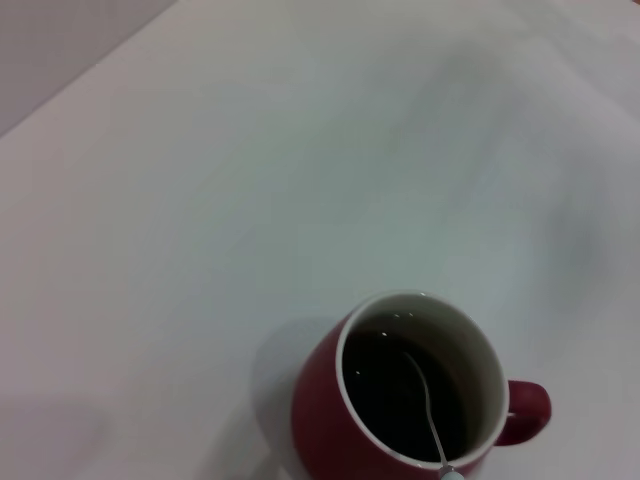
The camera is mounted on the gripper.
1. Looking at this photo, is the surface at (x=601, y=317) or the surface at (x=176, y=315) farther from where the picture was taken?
The surface at (x=601, y=317).
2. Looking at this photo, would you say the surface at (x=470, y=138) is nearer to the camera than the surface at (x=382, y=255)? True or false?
False.
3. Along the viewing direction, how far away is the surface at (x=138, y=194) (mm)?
384 mm.
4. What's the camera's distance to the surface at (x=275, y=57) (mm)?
478 mm.
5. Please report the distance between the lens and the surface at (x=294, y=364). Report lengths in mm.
344 mm.
